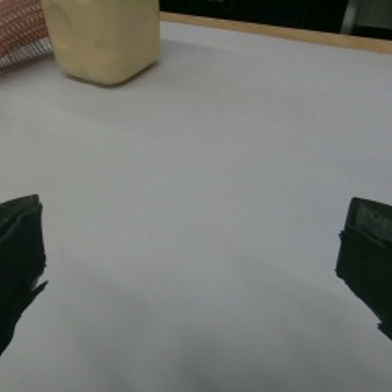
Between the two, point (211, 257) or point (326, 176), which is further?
point (326, 176)

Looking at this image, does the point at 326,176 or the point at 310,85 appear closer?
the point at 326,176

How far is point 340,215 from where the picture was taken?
0.200 m

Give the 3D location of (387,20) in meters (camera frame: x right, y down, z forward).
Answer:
(0.742, -0.687, 1.474)

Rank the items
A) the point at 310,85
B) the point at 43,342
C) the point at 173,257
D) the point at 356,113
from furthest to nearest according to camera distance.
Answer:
the point at 310,85 > the point at 356,113 > the point at 173,257 > the point at 43,342

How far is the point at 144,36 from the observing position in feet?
1.014

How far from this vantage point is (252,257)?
0.178m

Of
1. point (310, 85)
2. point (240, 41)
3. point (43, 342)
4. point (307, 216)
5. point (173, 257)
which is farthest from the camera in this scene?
point (240, 41)

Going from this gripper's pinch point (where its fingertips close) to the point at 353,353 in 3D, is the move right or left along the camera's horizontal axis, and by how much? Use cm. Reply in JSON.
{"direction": "right", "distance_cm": 6.5}

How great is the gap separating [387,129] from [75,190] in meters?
0.215

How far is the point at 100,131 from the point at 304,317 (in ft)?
0.614

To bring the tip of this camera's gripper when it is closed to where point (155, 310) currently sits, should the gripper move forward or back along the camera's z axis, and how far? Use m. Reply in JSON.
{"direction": "forward", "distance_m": 0.043}

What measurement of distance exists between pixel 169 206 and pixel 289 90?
0.167 m

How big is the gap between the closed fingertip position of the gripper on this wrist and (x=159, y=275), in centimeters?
6.6

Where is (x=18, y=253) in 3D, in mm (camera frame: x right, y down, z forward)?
(-38, 13, 73)

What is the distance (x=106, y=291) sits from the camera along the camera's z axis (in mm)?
162

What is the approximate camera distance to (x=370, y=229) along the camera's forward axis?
86 mm

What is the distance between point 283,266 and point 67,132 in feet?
0.598

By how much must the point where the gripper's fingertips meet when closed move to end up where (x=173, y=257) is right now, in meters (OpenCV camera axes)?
(-0.007, 0.024, 0.065)

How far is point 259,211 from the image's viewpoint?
0.661ft

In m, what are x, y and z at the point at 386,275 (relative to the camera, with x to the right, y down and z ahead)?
(0.041, 0.017, 0.082)

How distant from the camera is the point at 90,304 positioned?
156 mm

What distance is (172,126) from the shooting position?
266mm

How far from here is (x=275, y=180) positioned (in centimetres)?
22.1

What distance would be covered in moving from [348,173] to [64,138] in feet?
0.636

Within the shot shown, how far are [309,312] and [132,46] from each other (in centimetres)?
25.2

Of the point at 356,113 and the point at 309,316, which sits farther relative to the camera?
the point at 356,113
